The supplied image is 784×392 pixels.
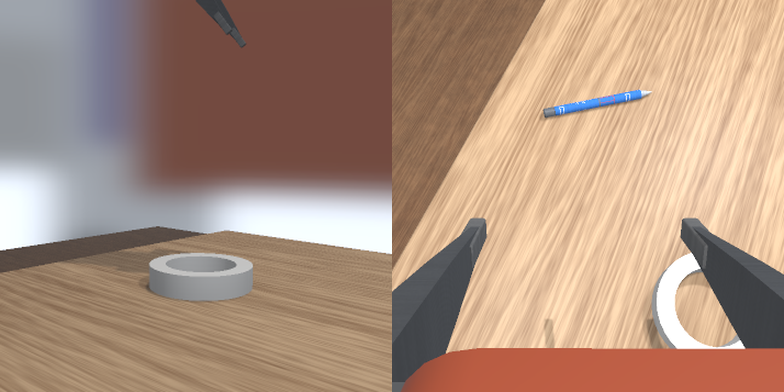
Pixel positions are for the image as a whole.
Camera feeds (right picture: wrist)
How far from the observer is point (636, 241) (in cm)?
46.8

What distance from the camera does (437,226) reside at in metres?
0.458

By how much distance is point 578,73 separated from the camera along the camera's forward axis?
541mm

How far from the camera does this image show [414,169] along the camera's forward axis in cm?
146.8

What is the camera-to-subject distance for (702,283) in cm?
45.6

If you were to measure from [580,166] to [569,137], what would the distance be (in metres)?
0.039

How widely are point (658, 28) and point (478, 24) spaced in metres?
1.344

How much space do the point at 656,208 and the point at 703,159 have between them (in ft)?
0.277

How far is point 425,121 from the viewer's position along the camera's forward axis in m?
1.538

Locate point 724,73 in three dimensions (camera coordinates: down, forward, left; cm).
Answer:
(-15.5, 55.3, -17.1)

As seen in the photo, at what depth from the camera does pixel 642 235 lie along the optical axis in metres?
0.470

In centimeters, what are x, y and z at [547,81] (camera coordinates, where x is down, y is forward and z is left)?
(-14.4, 53.3, 5.1)

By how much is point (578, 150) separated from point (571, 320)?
0.194 m

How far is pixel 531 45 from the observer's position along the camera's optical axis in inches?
21.71

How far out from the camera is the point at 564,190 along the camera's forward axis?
483 millimetres

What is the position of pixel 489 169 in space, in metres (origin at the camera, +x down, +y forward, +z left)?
(-0.031, 0.486, 0.115)
